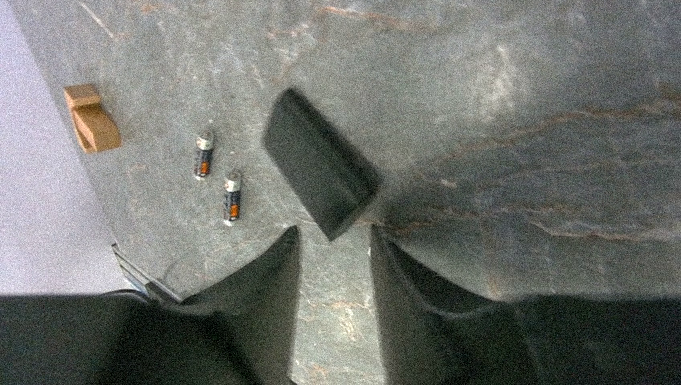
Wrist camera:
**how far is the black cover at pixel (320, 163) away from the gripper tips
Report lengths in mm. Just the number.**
31

